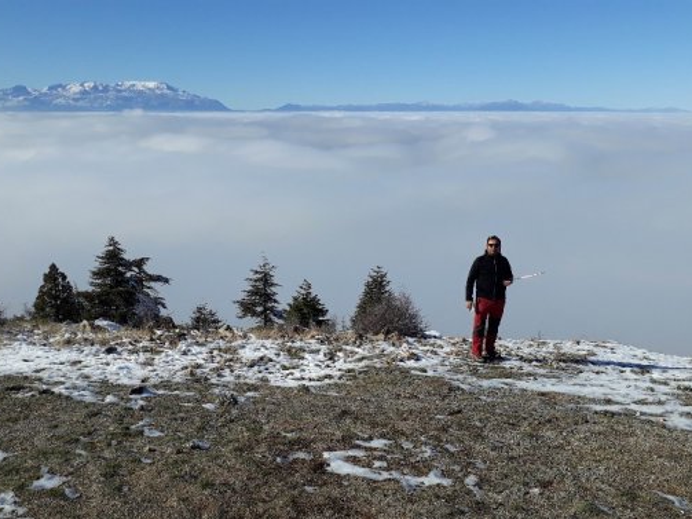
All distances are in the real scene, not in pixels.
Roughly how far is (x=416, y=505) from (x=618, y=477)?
256 centimetres

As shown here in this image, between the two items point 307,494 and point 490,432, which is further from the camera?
point 490,432

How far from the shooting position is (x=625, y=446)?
8.10 meters

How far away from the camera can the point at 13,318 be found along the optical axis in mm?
18919

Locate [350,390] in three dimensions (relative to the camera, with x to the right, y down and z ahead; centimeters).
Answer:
(6, 222, 1056)

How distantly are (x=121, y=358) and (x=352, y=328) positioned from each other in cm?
802

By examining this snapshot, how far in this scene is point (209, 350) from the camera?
1308 centimetres

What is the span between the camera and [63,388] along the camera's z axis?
32.4ft

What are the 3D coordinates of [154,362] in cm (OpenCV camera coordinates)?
(-370, 200, 1183)

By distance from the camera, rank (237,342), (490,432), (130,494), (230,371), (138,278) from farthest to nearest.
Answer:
(138,278), (237,342), (230,371), (490,432), (130,494)

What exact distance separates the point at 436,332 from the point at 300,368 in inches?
274

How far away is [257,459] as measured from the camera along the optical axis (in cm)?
711

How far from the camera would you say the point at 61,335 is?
47.6ft

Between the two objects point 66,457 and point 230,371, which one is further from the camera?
point 230,371

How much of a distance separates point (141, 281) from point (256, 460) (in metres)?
40.7

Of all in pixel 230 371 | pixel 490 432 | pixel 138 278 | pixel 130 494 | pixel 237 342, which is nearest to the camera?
pixel 130 494

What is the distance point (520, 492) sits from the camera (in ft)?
21.6

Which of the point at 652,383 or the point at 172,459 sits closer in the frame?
the point at 172,459

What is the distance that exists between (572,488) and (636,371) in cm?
733

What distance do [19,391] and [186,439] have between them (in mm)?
3787

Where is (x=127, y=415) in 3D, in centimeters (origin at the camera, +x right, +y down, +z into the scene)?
(-308, 219, 860)

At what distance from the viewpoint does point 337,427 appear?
27.3ft

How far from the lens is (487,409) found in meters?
9.53
